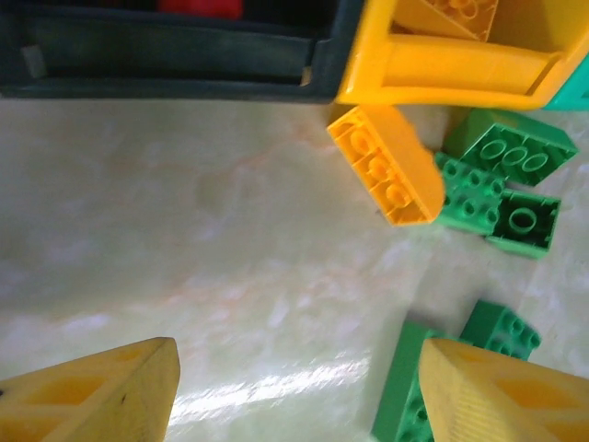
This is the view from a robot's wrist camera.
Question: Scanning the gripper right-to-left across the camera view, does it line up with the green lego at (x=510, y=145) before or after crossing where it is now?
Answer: before

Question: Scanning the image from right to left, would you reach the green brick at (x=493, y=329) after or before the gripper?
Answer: before

